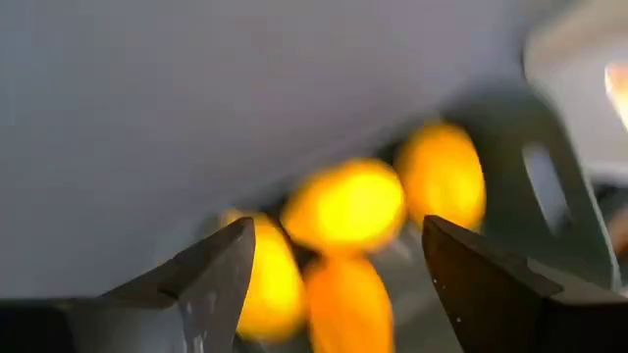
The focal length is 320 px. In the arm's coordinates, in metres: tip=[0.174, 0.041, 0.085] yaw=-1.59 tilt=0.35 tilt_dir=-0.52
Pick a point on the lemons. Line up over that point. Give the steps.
Lemons: at (342, 205)
Going straight down, the gripper lands at: (314, 205)
Error right in the image: about 0.015 m
Error up in the image: about 0.000 m
Image right, in the arm's axes = (cos(yaw), sin(yaw)) = (cos(-1.59), sin(-1.59)) = (-0.019, -1.000)
Image up, in the arm's axes = (-sin(yaw), cos(yaw)) = (1.000, -0.019)
Move = error right * image right + error up * image up = 0.015 * (-0.019, -1.000) + 0.000 * (1.000, -0.019) = (0.000, -0.015) m
New position = tip + move = (0.174, 0.041) + (0.000, -0.015) = (0.174, 0.026) m
Length of the move = sqrt(0.000^2 + (-0.015)^2) = 0.015 m
Lined up to begin with (within 0.02 m)? 0.015 < 0.02, so yes
